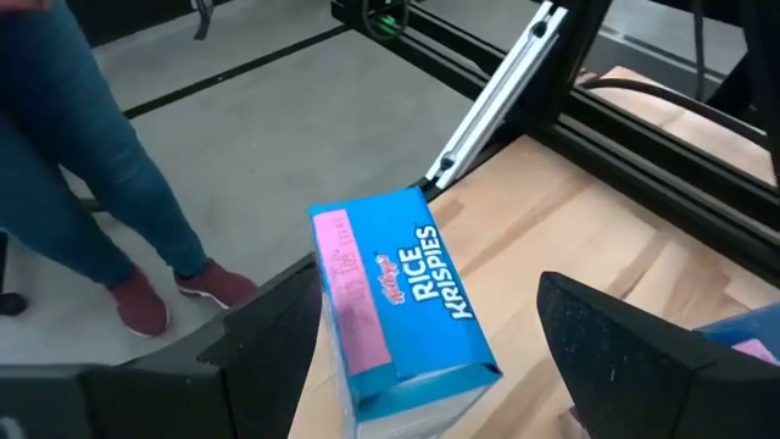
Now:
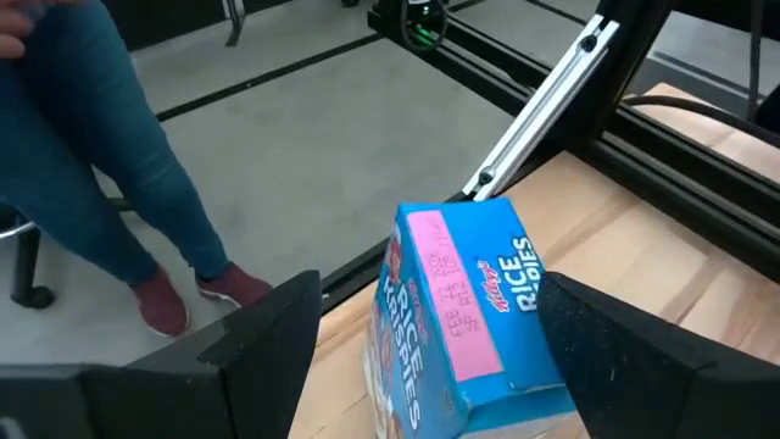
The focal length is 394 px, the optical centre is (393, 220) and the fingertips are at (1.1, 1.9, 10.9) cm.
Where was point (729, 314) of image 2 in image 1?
[674, 283]
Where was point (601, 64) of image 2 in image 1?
[553, 48]
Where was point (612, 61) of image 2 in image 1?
[563, 46]
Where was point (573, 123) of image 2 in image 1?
[530, 107]
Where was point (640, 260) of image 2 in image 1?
[595, 236]
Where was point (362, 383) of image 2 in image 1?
[331, 366]
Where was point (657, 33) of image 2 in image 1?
[603, 18]
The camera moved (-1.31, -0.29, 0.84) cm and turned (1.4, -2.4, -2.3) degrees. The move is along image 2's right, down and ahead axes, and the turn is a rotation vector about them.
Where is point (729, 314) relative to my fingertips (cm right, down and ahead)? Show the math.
Same point in image 1: (674, 283)
Lens distortion: small
Without the rotation = (674, 283) rotated by (-1.4, 2.4, 2.3) degrees = (698, 307)
Shift in x = 698 - 729 = -31 px
Pixels from centre = 698 - 393 = 305 px
Depth = (focal length * move right - pixels from centre * move ahead) / shift = (394 * (-1.31) - 305 * 0.84) / (-31) = (-516.14 - 256.2) / (-31) = -772.34 / (-31) = 24.9 cm
Right of the camera ≈ 21.5 cm
Down from the camera ≈ 6.0 cm
Offset = (right, down, depth) - fingertips = (21.5, 6.0, 24.9) - (1.1, 1.9, 10.9) = (20.4, 4.1, 14.0) cm
Is that point where the fingertips would close? no
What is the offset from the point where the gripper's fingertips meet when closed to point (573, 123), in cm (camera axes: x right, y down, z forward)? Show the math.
Same point in image 1: (530, 107)
Lens distortion: small
Without the rotation = (530, 107) rotated by (-1.4, 2.4, 2.3) degrees = (552, 122)
Shift in x = 552 - 573 = -21 px
Pixels from centre = 552 - 393 = 159 px
Depth = (focal length * move right - pixels from centre * move ahead) / shift = (394 * (-1.31) - 159 * 0.84) / (-21) = (-516.14 - 133.56) / (-21) = -649.7 / (-21) = 30.9 cm
Right of the camera = (x - centre x) * depth / focal length = (573 - 393) * 30.9 / 394 = 14.1 cm
Down from the camera = (y - centre y) * depth / focal length = (123 - 220) * 30.9 / 394 = -7.6 cm
Offset = (right, down, depth) - fingertips = (14.1, -7.6, 30.9) - (1.1, 1.9, 10.9) = (13.0, -9.5, 20.0) cm
Is that point where the fingertips would close? no
